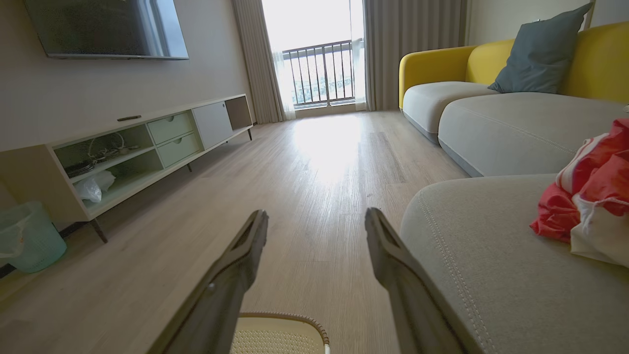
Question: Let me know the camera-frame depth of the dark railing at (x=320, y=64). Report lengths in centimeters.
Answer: 351.7 cm

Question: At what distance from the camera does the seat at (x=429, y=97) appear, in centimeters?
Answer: 175.3 cm

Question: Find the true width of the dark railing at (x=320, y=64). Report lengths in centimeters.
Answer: 89.0 cm

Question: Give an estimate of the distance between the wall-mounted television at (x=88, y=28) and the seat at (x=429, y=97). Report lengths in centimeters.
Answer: 218.5 cm

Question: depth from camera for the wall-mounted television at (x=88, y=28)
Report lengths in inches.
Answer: 52.6 in

